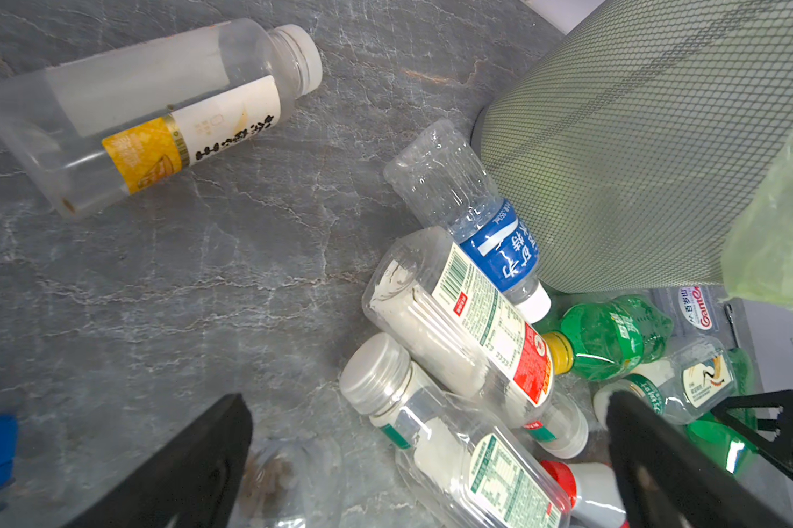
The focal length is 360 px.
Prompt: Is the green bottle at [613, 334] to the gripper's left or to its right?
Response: Right, no doubt.

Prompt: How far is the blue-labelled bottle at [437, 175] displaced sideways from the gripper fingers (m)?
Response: Probably 0.013 metres right.

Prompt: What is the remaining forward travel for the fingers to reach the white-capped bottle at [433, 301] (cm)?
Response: 9.5 centimetres or so.

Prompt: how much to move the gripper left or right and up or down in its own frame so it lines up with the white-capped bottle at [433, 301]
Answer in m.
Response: You'd move 0.008 metres right and 0.044 metres down.

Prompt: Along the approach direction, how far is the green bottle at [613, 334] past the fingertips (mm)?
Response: Still 167 millimetres.

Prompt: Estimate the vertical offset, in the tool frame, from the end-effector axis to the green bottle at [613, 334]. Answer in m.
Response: Go 0.138 metres down.

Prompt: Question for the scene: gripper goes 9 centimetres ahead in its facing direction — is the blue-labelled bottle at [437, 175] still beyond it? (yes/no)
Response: Yes

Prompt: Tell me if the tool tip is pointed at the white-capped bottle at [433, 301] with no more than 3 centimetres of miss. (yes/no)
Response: No

